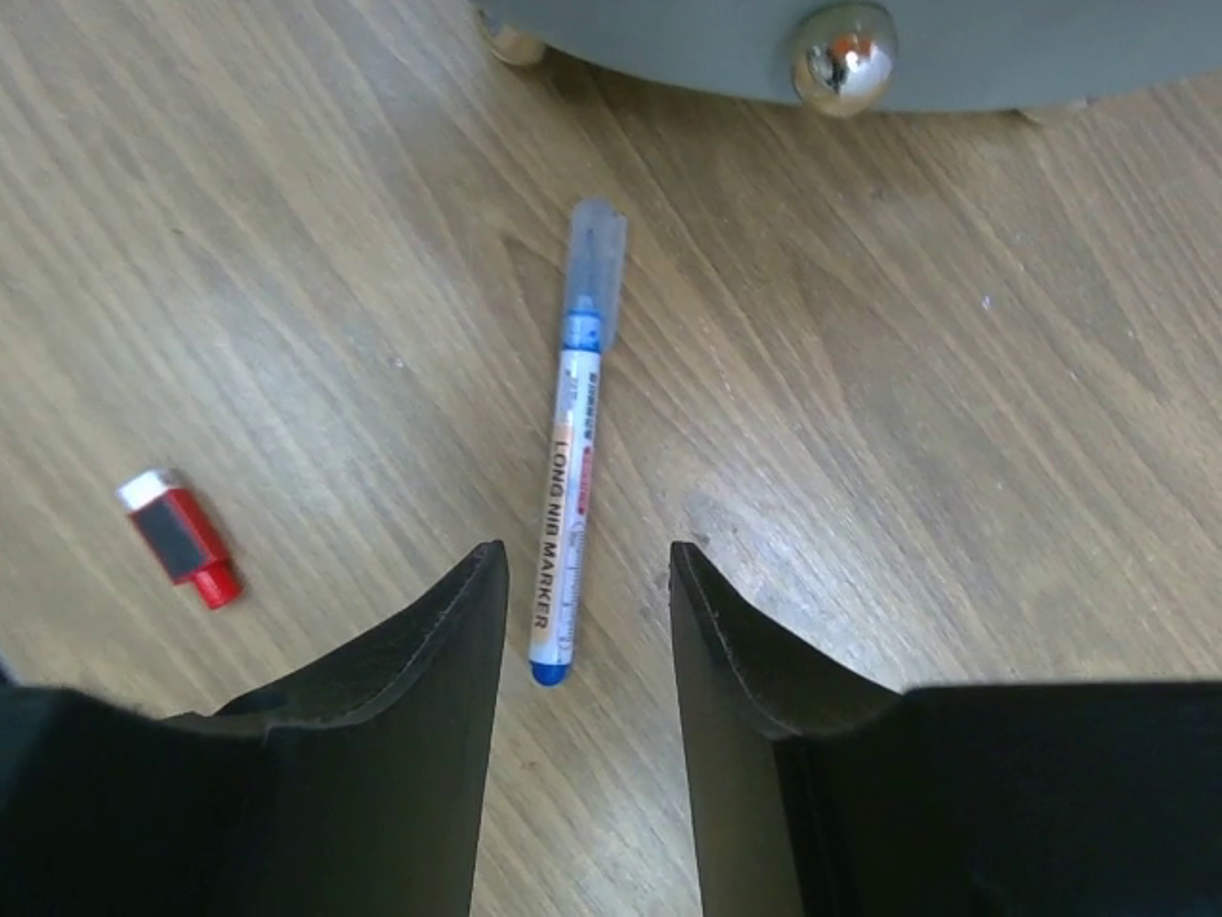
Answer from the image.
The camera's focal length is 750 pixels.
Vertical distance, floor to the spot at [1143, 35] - 6.7 centimetres
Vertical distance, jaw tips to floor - 6.8 centimetres
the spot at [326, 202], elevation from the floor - 0.0 centimetres
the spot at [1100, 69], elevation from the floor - 5.3 centimetres
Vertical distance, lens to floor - 21.7 centimetres
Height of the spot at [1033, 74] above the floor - 5.0 centimetres
